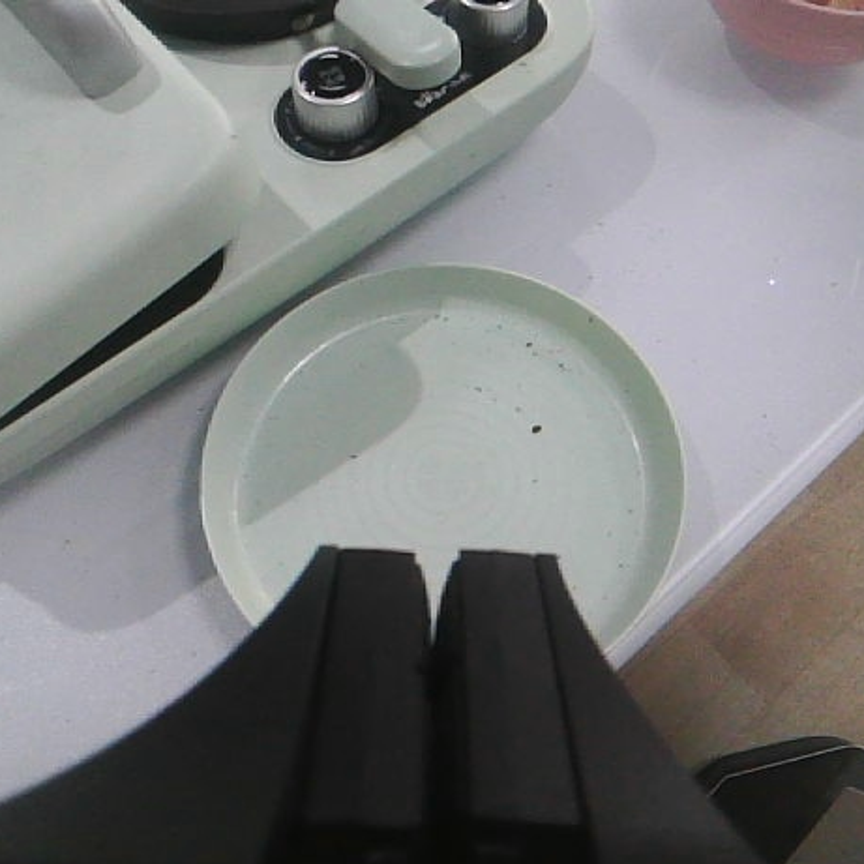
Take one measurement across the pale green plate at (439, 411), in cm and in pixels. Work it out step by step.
Physical size ≈ 18.5 cm
Opposite edges: (208, 435), (681, 466)
Size in pixels = √((681 - 208)² + (466 - 435)²) = 474 px
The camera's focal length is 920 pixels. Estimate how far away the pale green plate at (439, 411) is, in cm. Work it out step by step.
Depth = focal length · physical size / size in pixels = 920 · 18.5 / 474 = 35.9 cm
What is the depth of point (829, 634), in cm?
110.7
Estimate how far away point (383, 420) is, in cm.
37.9
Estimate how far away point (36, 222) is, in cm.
29.4
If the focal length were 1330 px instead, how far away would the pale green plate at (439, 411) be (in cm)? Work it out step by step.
Depth = focal length · physical size / size in pixels = 1330 · 18.5 / 474 = 51.9 cm
